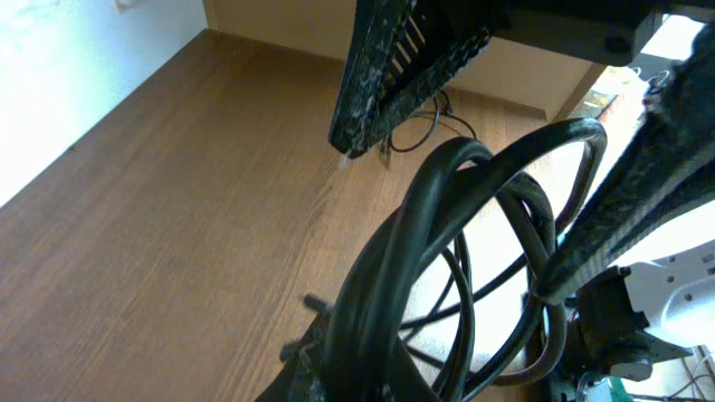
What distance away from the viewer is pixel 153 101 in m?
0.669

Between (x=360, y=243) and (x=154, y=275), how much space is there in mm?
273

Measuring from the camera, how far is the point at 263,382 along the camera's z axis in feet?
1.309

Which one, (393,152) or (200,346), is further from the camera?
(393,152)

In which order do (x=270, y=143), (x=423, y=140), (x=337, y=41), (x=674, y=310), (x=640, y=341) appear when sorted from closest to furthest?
(x=674, y=310), (x=640, y=341), (x=270, y=143), (x=423, y=140), (x=337, y=41)

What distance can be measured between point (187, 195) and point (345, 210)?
0.240m

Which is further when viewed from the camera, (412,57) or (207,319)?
(207,319)

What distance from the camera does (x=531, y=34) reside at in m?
0.130

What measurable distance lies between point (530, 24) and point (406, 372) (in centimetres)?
12.2

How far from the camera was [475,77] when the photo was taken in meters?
0.779

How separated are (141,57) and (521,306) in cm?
77.9

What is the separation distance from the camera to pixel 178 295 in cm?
44.9

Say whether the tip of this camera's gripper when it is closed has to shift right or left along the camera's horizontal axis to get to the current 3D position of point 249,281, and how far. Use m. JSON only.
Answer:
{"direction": "left", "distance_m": 0.140}

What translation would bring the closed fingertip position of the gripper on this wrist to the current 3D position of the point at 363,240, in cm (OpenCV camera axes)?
(0.9, 2.3, 43.4)

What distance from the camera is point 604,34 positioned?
0.108 metres

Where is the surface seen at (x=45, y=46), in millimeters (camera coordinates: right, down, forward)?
(-437, -217, 502)

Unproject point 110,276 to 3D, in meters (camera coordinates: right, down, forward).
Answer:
(-0.313, 0.094, 0.453)

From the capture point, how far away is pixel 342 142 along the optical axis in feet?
0.402

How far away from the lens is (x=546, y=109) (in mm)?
793

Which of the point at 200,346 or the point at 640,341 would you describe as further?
the point at 200,346

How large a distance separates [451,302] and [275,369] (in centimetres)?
23.8

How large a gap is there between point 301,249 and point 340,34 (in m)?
0.516

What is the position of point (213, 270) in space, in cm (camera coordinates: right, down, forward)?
(-18.9, 9.1, 47.4)

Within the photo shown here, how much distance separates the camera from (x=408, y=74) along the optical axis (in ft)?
0.432

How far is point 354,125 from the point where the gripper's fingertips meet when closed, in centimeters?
6.4

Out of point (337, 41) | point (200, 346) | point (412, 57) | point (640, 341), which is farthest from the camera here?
point (337, 41)

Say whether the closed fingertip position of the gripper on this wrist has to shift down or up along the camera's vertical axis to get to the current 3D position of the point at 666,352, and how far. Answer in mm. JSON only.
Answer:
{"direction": "down", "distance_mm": 100}
